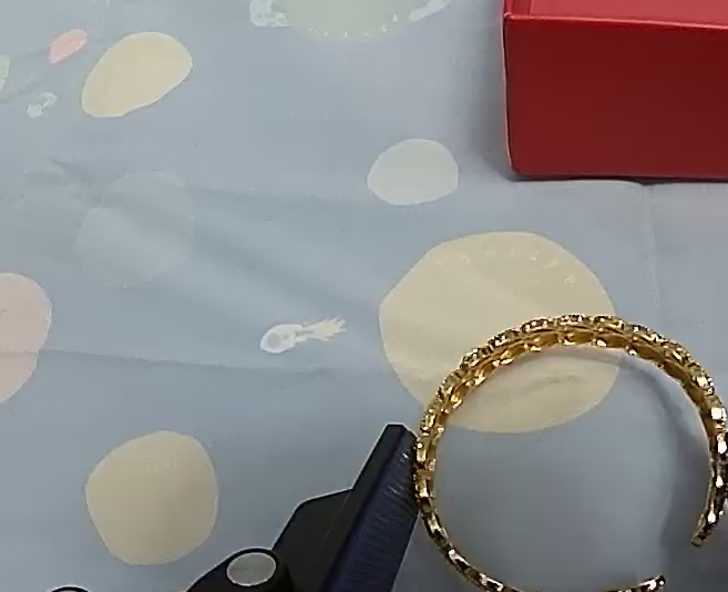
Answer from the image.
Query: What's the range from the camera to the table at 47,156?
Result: I'd estimate 22.1 cm.
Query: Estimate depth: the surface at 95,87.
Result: Maybe 23.6 cm.
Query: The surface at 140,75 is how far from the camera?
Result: The camera is 23.1 cm from the surface at 140,75.
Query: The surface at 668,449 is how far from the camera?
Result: Close to 12.6 cm.
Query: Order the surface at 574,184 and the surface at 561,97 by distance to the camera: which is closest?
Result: I'd say the surface at 561,97.
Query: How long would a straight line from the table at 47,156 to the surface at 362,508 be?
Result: Straight line: 18.7 cm.
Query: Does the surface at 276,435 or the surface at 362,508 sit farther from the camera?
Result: The surface at 276,435 is farther.
